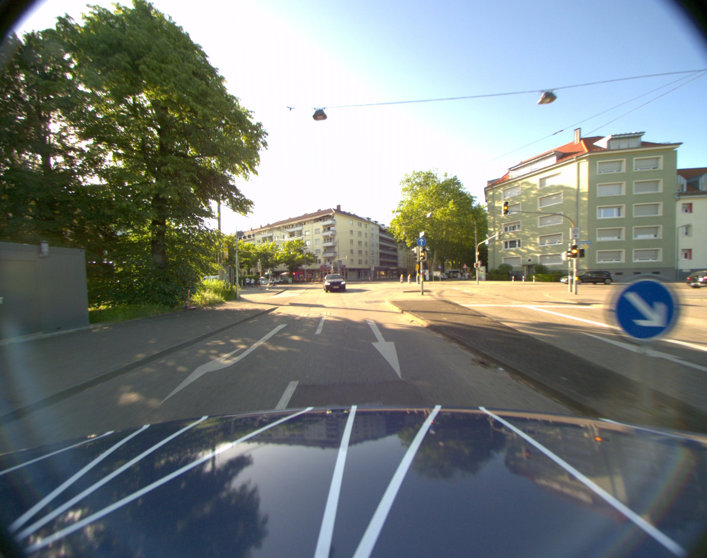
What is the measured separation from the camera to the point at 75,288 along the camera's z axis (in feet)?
26.6

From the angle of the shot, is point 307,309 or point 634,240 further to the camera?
point 634,240

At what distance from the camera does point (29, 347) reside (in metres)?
6.24

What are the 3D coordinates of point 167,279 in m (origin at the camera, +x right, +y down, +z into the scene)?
(-9.52, -0.13, 12.58)

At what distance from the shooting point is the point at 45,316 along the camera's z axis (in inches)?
287

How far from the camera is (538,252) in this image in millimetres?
38144

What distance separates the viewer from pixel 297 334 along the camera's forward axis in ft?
23.9

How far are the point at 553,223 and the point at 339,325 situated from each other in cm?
4169

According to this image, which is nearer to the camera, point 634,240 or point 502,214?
point 634,240

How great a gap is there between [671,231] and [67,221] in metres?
56.8

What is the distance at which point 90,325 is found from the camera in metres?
8.83

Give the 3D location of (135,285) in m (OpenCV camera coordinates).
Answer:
(-10.30, 0.18, 11.66)

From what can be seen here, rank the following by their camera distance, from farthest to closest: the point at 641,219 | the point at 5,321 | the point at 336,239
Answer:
the point at 336,239, the point at 641,219, the point at 5,321

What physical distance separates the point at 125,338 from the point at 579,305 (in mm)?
15413

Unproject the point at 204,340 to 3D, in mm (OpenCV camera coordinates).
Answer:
(-4178, 1648, 6920)

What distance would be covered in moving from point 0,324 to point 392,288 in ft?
54.4

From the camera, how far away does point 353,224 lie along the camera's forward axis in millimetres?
71655

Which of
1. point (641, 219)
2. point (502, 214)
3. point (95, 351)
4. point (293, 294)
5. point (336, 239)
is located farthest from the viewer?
point (336, 239)

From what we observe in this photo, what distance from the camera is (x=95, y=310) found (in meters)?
10.8

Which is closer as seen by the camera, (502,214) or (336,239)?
(502,214)

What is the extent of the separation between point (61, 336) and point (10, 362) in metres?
3.07

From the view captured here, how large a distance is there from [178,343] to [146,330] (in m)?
2.93

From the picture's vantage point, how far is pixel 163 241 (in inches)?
498
